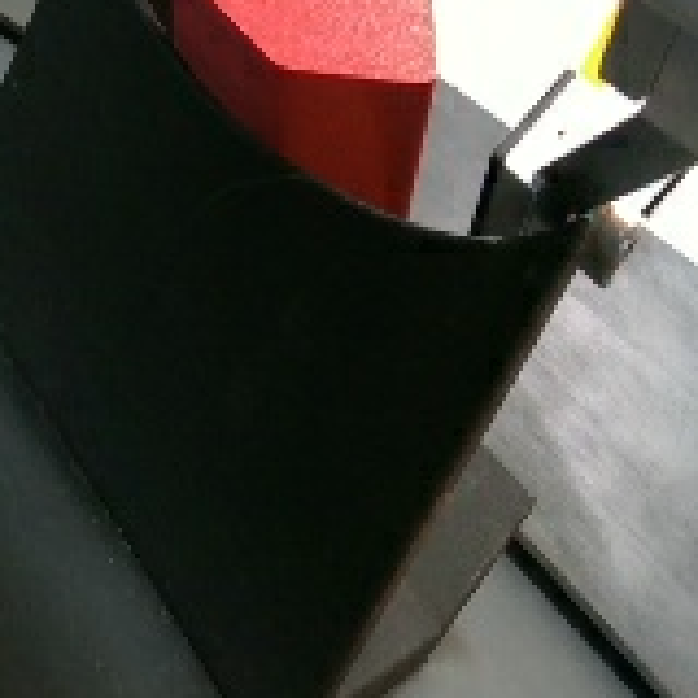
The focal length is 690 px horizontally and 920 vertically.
The segment joining pixel [329, 695] and the dark L-shaped fixture seen at [229, 342] has a length of 0.04 meters.
Along the camera's viewing axis, pixel [604, 325] is 0.39 meters out.
The scene depth at the dark L-shaped fixture seen at [229, 342] is 0.12 meters.
In this image, the depth of pixel [202, 674] is roughly 0.11 meters.
